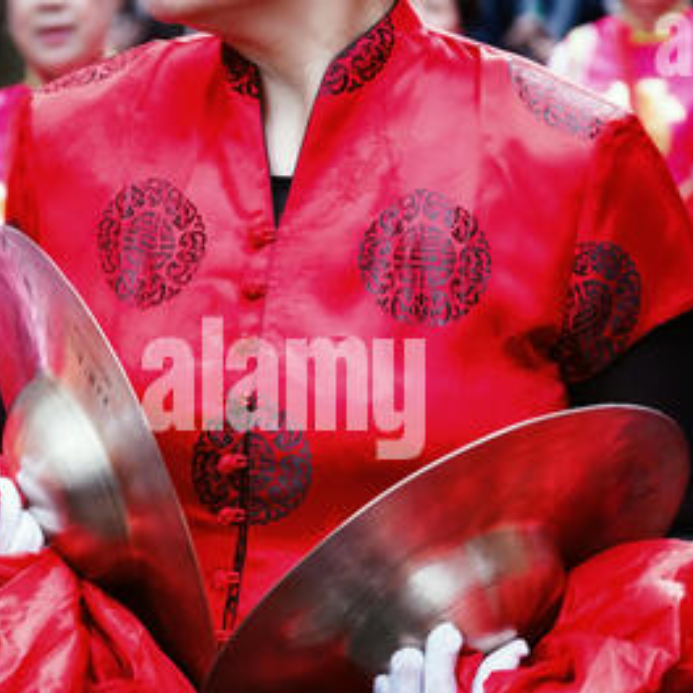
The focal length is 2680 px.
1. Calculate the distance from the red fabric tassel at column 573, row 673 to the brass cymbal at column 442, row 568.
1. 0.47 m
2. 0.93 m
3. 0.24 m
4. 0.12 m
4.
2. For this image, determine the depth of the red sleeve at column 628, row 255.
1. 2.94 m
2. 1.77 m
2.
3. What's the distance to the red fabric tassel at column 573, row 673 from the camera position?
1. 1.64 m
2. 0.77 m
1.
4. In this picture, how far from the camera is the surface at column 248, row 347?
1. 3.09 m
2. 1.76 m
2.
